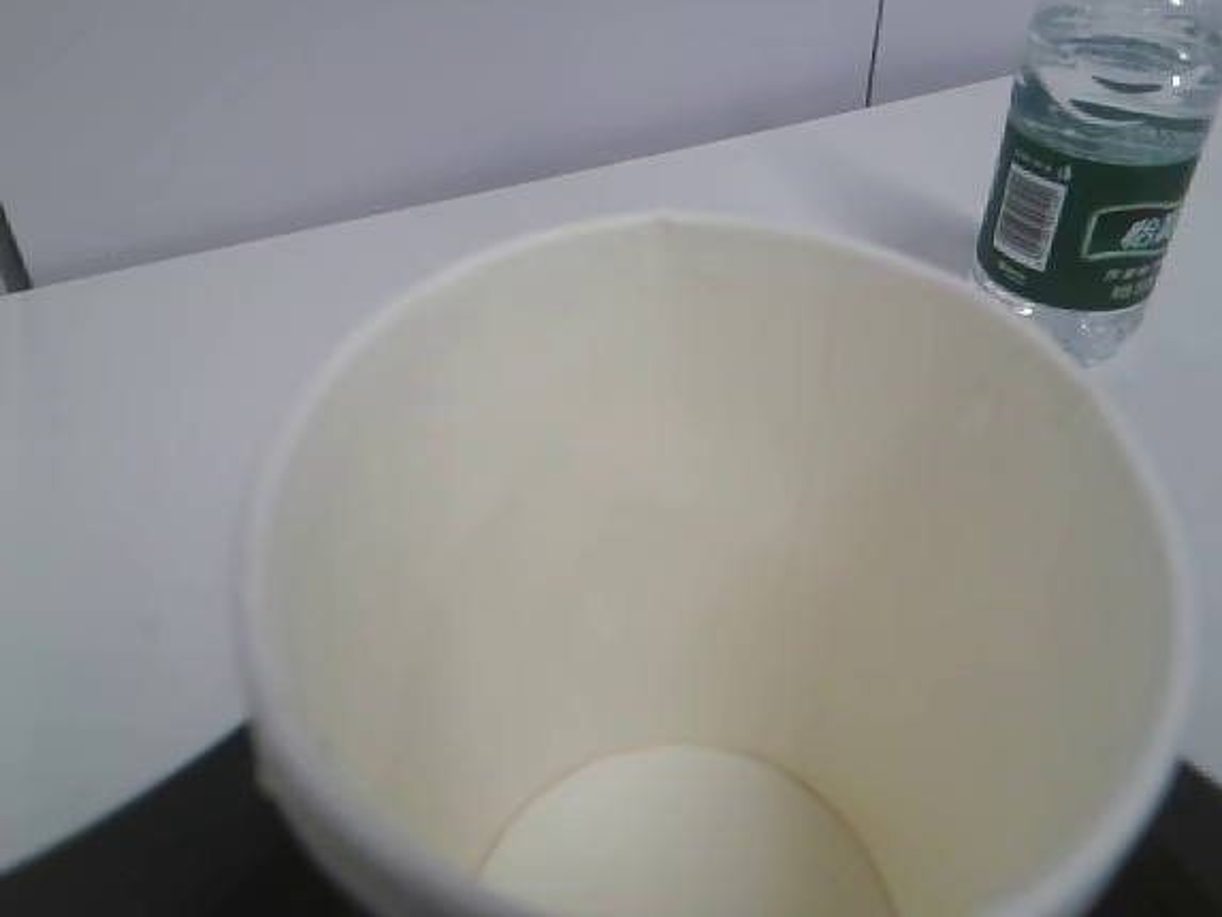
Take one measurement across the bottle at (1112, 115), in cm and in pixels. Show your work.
Real span ~ 5.6 cm
Endpoints: (1016, 83), (1202, 145)
Span in the image = sqrt((1202 - 1016)**2 + (145 - 83)**2) = 196 px
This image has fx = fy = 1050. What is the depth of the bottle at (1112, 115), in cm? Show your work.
Depth = focal length * real span / span in the image = 1050 * 5.6 / 196 = 30.0 cm
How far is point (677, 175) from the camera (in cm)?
45.2
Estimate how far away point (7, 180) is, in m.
0.35
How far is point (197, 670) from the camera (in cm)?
24.0
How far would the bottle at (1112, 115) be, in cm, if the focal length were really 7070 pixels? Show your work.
Depth = focal length * real span / span in the image = 7070 * 5.6 / 196 = 202.0 cm
